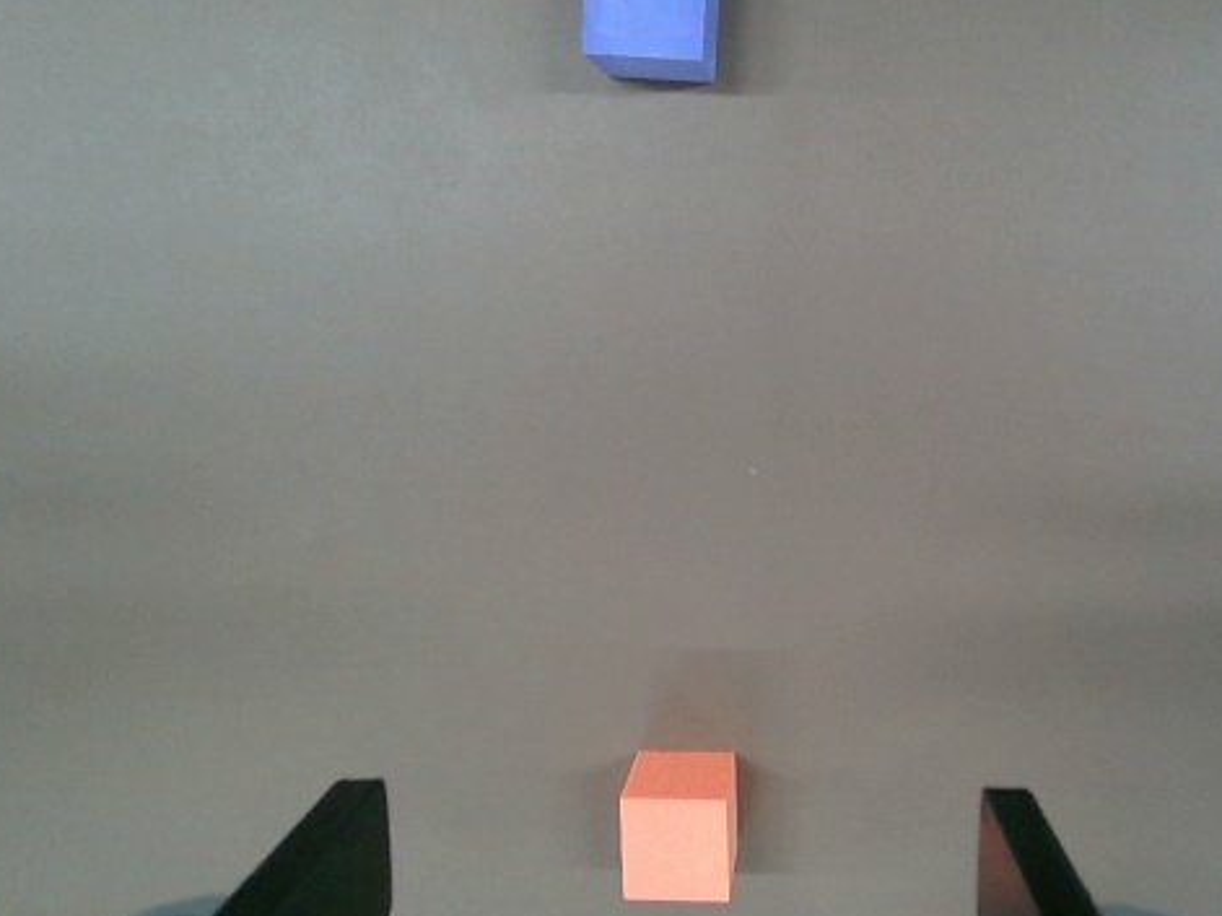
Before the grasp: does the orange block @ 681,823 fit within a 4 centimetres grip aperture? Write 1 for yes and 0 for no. 0
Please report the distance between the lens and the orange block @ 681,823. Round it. 56 centimetres.
